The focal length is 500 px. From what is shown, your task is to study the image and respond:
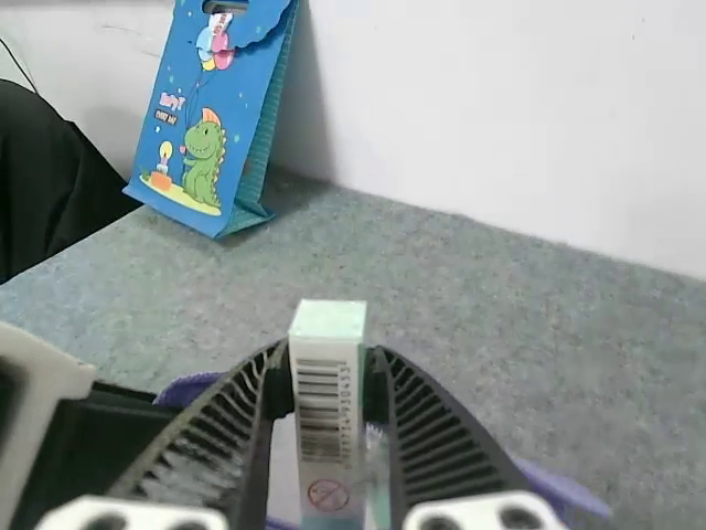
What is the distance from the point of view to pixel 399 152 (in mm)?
502

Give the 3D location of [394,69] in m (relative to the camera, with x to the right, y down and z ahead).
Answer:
(0.027, -0.176, 0.447)

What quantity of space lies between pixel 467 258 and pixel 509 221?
67mm

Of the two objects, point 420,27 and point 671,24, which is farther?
point 420,27

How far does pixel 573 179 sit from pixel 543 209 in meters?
0.044

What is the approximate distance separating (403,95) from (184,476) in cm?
43.0

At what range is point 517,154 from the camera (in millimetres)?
431

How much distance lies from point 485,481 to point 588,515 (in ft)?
0.784

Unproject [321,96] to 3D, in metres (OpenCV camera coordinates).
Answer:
(-0.043, -0.173, 0.510)

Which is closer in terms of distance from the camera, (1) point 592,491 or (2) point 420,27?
(1) point 592,491

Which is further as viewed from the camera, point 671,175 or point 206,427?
point 671,175

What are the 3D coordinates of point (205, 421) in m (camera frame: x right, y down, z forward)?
(-0.028, 0.028, 0.089)

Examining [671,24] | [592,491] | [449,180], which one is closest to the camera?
[592,491]

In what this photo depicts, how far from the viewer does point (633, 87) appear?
349 millimetres

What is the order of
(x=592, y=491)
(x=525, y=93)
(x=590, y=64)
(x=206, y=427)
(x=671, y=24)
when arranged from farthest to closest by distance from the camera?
(x=525, y=93) > (x=590, y=64) > (x=671, y=24) > (x=592, y=491) > (x=206, y=427)

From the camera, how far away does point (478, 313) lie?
39.9cm

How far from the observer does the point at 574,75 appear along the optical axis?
36.6cm

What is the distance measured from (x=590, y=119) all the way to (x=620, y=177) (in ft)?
0.176

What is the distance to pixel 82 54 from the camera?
0.756 m

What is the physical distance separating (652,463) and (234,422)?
0.289 meters

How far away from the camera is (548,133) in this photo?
404 millimetres

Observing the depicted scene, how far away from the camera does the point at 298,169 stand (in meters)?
0.602

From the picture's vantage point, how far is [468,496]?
7.9 centimetres
